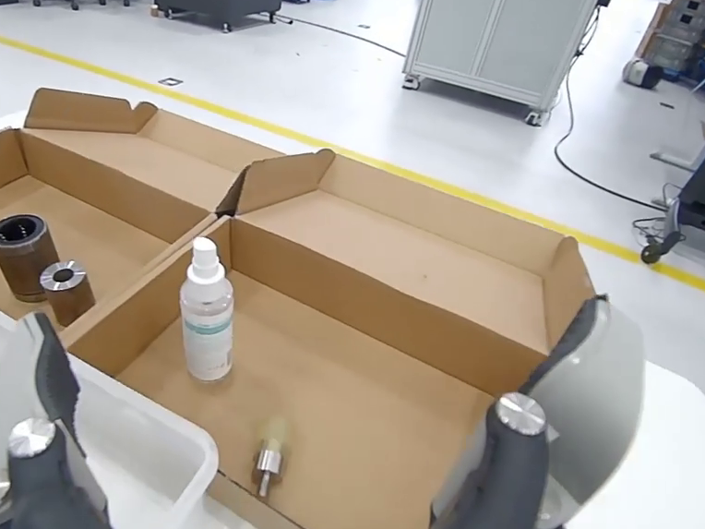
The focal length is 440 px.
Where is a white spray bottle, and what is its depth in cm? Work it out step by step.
Position in the image: (207, 323)
Edges: (180, 309), (233, 309)
Apparent span = 233 - 180 = 53 px
Real span ≈ 3.8 cm
Depth = focal length * real span / apparent span = 440 * 3.8 / 53 = 31.5 cm
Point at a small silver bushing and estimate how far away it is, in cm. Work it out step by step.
Position in the image: (68, 288)
Edges: (48, 300), (88, 280)
Apparent span = sqrt((88 - 48)^2 + (300 - 280)^2) = 45 px
Real span ≈ 3.7 cm
Depth = focal length * real span / apparent span = 440 * 3.7 / 45 = 36.2 cm
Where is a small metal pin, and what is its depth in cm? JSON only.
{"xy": [267, 457], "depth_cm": 32.1}
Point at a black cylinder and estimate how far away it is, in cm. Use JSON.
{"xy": [17, 257], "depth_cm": 39.1}
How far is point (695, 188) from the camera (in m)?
1.673
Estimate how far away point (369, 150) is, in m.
2.061
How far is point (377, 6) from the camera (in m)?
4.496
